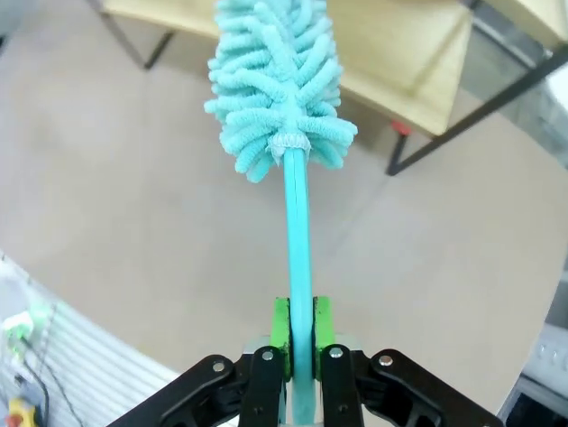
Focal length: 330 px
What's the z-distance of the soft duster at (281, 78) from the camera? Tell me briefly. About 5.1 in from the camera.
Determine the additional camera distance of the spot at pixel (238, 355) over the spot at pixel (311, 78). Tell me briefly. 11.4 in farther.
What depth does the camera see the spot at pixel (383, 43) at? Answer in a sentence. It's about 11.2 in away.
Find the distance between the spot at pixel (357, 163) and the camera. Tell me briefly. Depth: 17.4 in.
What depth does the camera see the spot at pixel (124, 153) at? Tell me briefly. About 17.1 in from the camera.
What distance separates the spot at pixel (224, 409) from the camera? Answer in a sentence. It's roughly 3.6 in from the lens.
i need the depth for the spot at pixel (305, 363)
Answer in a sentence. I'd say 4.7 in.
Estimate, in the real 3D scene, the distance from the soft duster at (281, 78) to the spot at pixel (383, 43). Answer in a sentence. It comes to 8.5 in.
